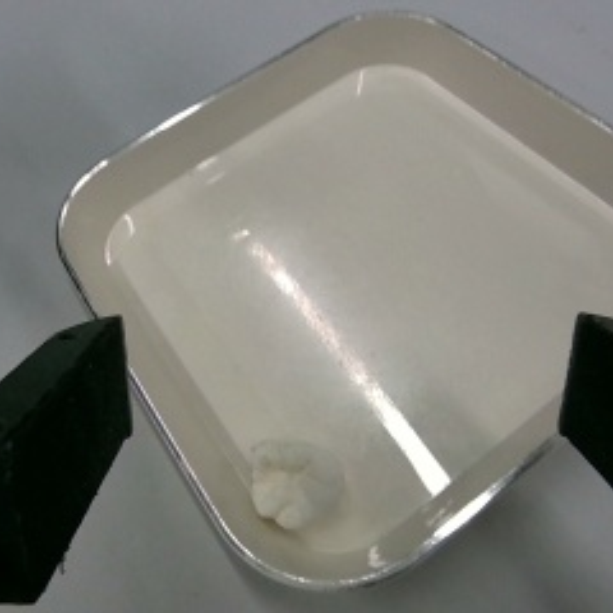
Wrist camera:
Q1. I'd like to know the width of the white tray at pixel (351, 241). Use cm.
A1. Maybe 15.2 centimeters.

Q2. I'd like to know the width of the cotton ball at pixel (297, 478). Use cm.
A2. Maybe 2.1 centimeters.

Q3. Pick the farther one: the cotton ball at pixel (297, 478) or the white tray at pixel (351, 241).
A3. I'd go with the white tray.

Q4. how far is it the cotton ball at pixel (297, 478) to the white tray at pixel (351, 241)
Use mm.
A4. It comes to 77 millimeters.

